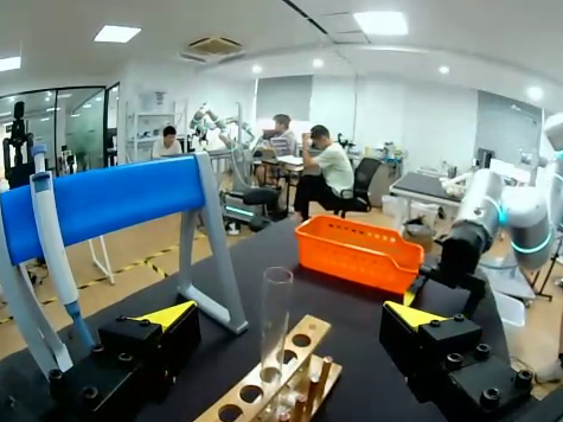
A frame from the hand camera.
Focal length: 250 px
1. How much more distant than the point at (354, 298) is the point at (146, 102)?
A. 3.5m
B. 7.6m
A
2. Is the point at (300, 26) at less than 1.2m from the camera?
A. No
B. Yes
A
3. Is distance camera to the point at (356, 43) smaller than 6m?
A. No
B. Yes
B
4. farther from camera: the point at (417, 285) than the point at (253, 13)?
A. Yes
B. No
B
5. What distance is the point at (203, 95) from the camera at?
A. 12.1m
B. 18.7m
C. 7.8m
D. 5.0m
D
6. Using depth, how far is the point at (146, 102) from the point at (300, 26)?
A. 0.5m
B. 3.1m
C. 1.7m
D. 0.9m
B
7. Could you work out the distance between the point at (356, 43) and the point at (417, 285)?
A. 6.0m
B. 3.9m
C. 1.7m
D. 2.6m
B
